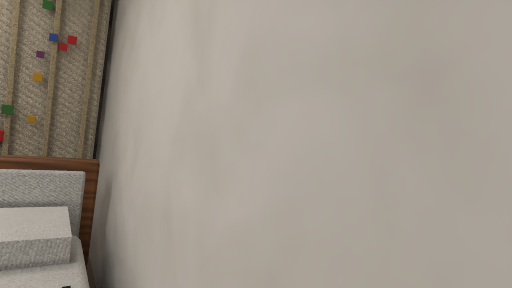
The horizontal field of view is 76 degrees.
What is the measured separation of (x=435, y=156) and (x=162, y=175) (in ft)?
2.916

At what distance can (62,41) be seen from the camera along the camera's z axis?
74.63 inches

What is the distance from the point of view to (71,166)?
161.8 cm

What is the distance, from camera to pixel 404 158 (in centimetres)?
37.7

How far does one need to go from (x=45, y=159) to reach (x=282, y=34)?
1.449 m

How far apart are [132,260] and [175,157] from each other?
1.894ft

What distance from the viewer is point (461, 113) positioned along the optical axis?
330 millimetres

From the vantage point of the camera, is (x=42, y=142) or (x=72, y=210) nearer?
(x=72, y=210)

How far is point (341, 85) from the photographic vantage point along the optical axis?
465 millimetres

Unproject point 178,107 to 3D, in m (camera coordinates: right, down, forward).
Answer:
(-0.236, -0.111, 1.005)

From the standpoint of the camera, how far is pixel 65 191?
1.621m

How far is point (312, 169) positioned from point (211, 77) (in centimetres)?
43.1

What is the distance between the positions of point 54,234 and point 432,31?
1492mm

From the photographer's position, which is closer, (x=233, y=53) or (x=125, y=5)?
(x=233, y=53)

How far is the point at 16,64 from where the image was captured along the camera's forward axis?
1811mm

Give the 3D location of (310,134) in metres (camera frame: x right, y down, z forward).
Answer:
(0.084, -0.015, 0.510)

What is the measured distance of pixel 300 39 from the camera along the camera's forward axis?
54.8cm

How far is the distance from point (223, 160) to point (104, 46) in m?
1.664

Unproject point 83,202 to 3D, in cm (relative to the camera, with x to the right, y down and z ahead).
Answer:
(-88.0, 29.8, 168.7)

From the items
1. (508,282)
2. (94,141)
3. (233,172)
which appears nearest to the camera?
(508,282)

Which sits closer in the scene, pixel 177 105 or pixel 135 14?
pixel 177 105

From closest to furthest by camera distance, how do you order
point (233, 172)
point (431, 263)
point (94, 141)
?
point (431, 263) → point (233, 172) → point (94, 141)

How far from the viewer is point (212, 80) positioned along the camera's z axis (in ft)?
2.688
